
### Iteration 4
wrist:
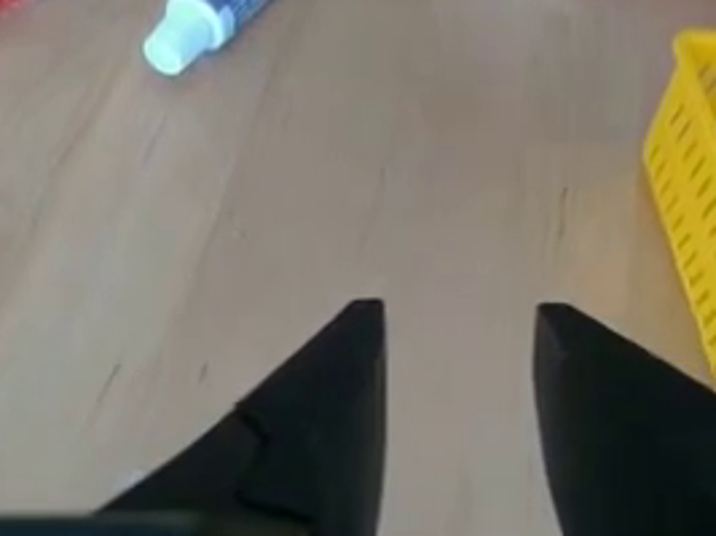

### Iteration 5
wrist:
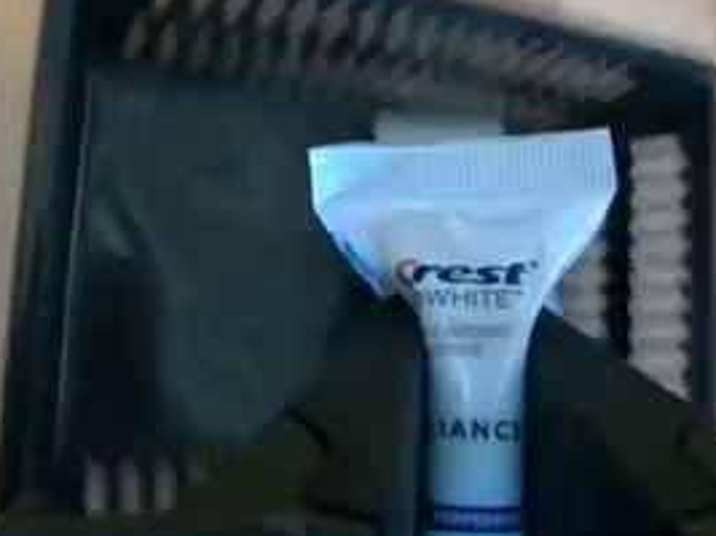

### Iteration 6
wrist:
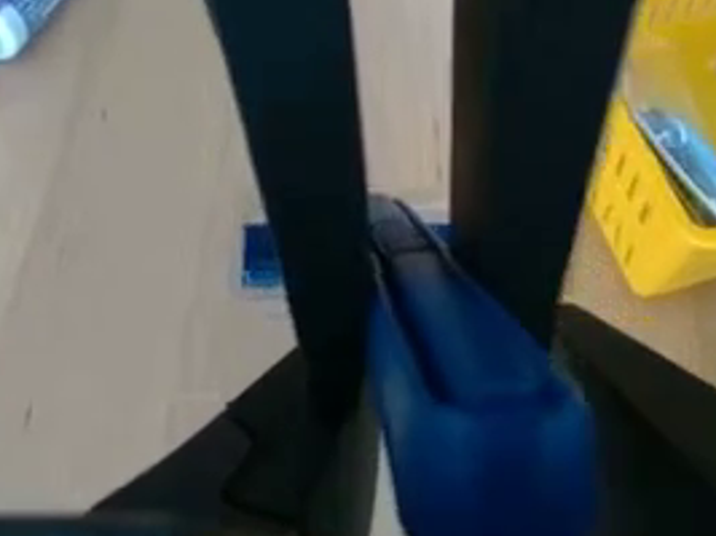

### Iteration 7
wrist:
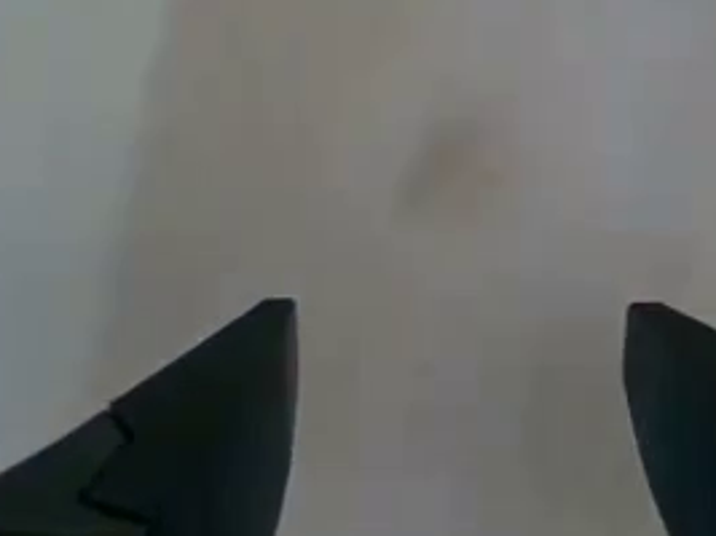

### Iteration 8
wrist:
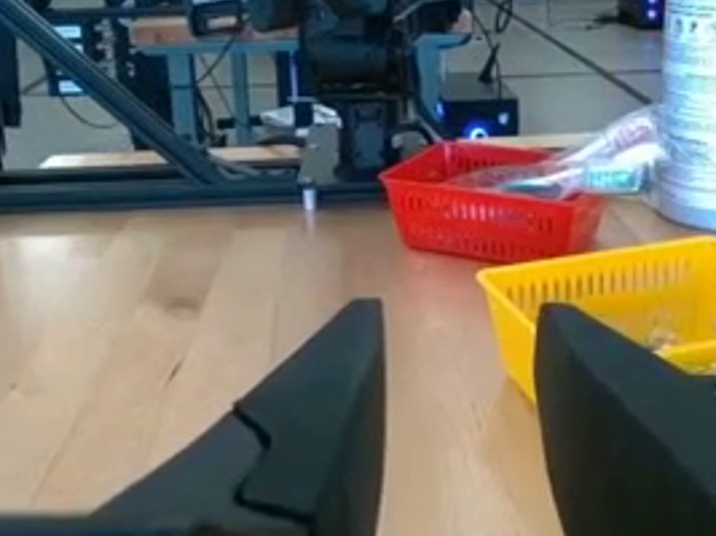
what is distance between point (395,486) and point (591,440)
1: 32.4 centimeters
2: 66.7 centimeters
1
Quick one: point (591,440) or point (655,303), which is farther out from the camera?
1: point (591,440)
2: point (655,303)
2
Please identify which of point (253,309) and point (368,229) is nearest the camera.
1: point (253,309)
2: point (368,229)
1
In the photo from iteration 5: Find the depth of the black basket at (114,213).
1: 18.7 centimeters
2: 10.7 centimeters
1
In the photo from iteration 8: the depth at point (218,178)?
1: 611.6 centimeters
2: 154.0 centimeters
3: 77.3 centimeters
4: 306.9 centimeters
3
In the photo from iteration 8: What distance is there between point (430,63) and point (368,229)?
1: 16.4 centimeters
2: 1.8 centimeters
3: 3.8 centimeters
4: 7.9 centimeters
1
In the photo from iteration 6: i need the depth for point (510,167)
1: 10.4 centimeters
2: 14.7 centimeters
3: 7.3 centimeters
3
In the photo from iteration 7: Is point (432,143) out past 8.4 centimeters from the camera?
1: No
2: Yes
2
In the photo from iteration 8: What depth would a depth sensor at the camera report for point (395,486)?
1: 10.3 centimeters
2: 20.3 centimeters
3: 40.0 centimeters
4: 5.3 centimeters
3
